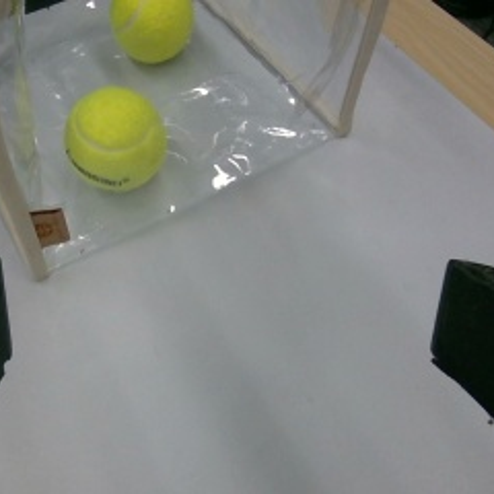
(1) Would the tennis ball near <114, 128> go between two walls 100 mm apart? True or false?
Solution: True
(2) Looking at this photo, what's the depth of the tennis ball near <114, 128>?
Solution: That's 26.8 cm.
